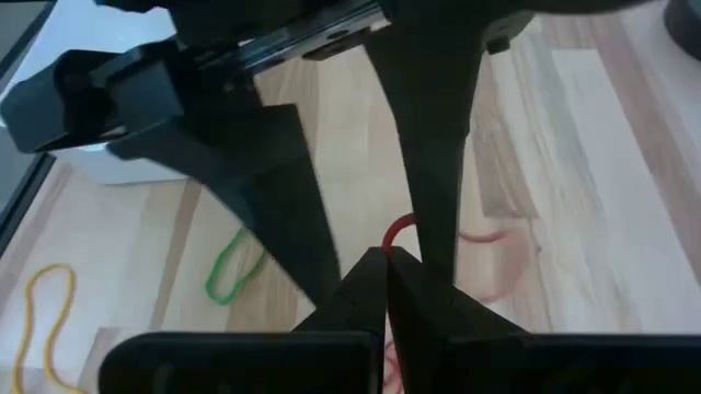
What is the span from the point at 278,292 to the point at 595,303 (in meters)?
0.21

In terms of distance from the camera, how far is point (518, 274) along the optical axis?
0.24 meters

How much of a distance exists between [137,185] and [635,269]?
1.242 feet

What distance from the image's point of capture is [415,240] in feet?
0.85

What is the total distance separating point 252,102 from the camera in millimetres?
115

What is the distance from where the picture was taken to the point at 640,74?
0.32 m

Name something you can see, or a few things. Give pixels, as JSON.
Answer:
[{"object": "red rubber band", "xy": [394, 224]}]

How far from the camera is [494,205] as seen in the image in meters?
0.27

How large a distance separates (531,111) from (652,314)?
0.18 m

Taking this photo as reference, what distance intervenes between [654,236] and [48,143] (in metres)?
0.34

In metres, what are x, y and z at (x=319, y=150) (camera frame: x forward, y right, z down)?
(0.302, -0.028, -0.042)

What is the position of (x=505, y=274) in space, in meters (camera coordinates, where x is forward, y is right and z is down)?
(0.242, 0.105, 0.050)

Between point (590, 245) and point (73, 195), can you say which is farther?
point (73, 195)

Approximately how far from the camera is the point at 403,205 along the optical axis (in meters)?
0.27

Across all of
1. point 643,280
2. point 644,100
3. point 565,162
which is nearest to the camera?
point 643,280

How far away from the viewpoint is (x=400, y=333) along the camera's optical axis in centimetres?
8.6

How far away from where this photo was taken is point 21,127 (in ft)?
0.34

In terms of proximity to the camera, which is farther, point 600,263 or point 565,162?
point 565,162
